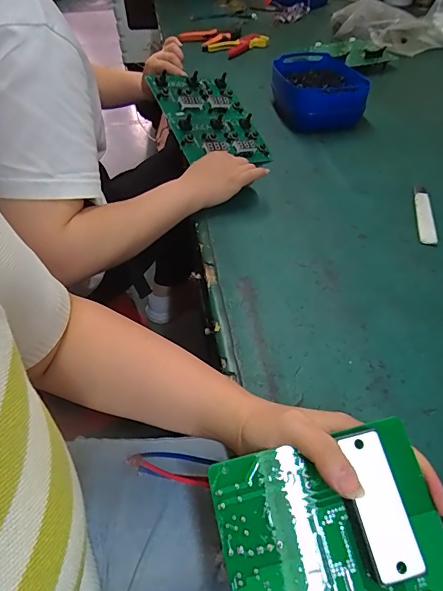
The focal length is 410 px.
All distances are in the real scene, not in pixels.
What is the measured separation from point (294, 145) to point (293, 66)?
24.1 cm

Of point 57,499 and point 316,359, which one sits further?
point 316,359

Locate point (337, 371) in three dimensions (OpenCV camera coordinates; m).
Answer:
(0.117, 0.075, 0.421)

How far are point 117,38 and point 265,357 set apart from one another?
2.02m

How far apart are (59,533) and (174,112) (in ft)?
2.00

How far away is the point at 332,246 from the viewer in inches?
21.61

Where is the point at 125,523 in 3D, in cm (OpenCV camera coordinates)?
(-9.1, 21.4, 40.6)

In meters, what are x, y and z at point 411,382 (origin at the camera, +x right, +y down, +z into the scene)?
(0.186, 0.084, 0.412)

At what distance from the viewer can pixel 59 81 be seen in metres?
0.42

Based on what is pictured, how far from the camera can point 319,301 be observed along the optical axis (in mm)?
484

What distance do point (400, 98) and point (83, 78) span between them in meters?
0.78

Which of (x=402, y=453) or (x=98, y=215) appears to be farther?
(x=98, y=215)

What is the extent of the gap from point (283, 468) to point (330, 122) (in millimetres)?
655

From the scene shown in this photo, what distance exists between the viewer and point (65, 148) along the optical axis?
0.44 m

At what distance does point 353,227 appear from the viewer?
1.872 ft

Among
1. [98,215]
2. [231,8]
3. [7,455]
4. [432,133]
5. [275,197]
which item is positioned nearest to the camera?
[7,455]

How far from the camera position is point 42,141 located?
0.42 metres

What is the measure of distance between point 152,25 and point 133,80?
1.29m

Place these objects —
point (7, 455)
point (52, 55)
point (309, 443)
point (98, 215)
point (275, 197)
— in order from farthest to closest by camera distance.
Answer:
point (275, 197)
point (98, 215)
point (52, 55)
point (309, 443)
point (7, 455)

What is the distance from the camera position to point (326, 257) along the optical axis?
53.4 centimetres

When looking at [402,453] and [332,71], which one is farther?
[332,71]

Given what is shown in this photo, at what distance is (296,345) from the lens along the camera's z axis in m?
0.44

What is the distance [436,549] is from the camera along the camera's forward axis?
27.5 centimetres
